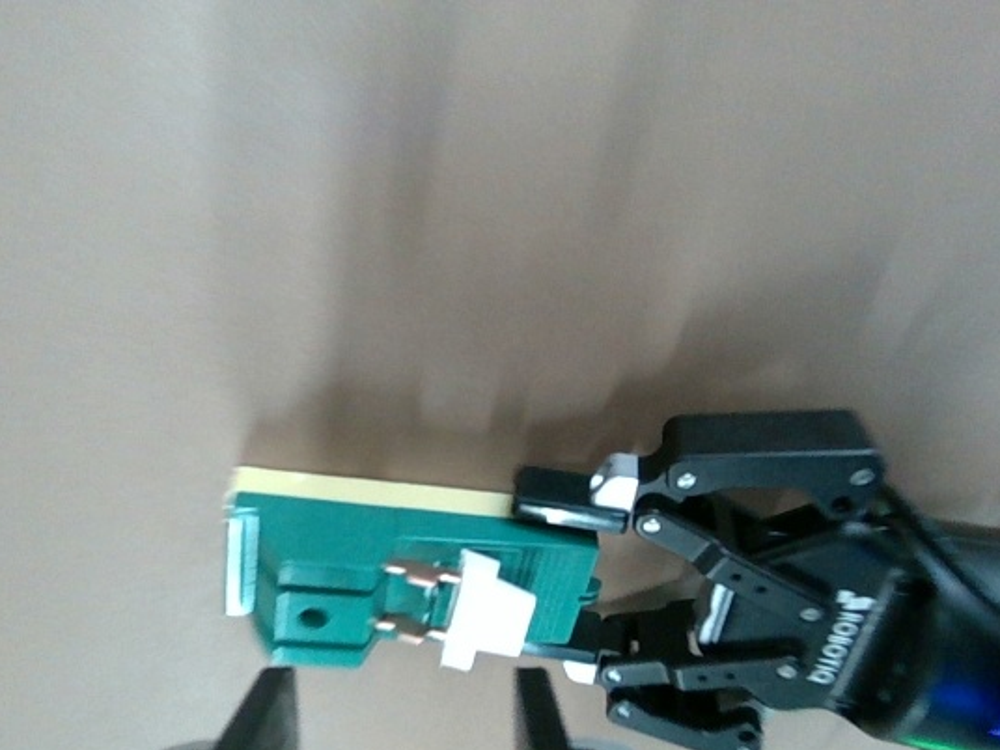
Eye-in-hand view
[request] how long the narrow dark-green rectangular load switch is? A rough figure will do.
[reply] 120 millimetres
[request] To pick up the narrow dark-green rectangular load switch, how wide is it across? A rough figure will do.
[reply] 48 millimetres
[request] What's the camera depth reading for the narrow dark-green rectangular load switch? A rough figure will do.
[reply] 205 millimetres
